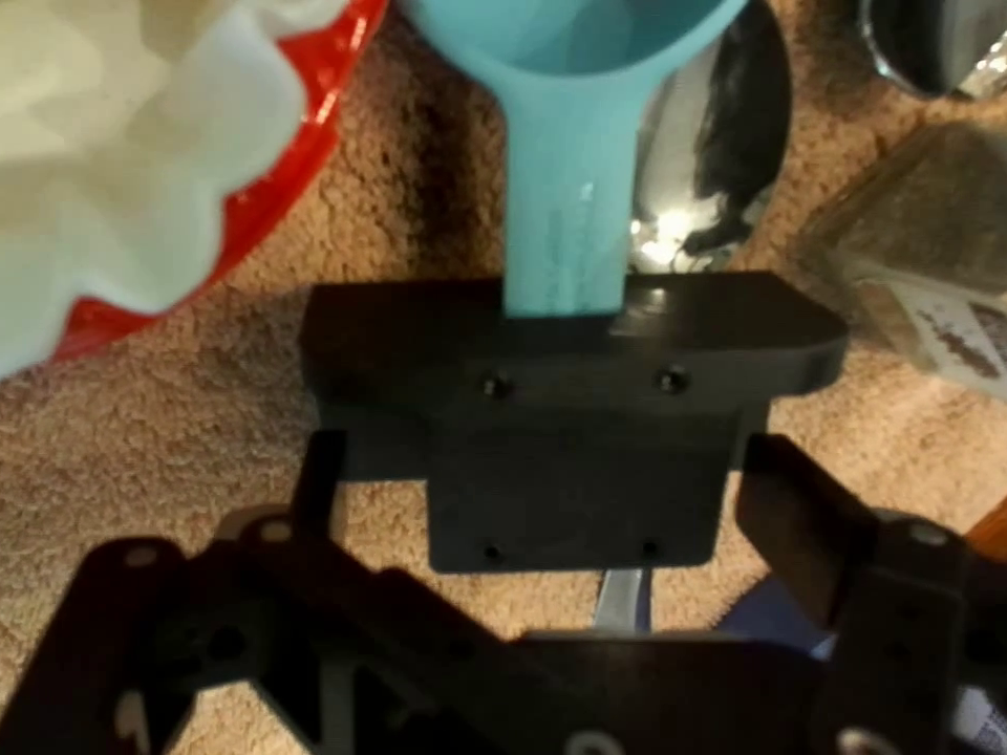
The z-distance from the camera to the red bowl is 9.5 cm.
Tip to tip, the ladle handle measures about 3.8 cm.
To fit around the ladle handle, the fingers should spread 2.2 cm.
